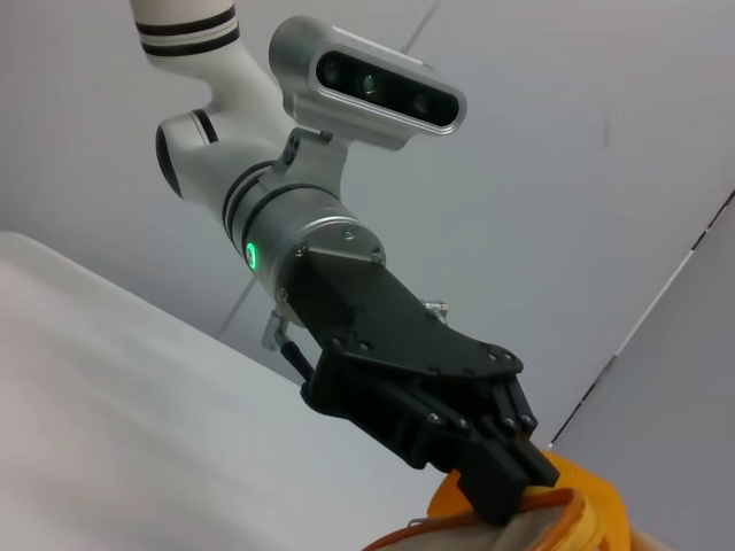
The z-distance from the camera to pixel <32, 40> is 69 centimeters.
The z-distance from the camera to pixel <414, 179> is 79 centimeters.
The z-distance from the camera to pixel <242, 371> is 76 centimeters.
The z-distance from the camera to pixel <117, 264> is 77 centimeters.
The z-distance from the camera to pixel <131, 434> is 51 centimeters.
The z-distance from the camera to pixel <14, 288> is 60 centimeters.
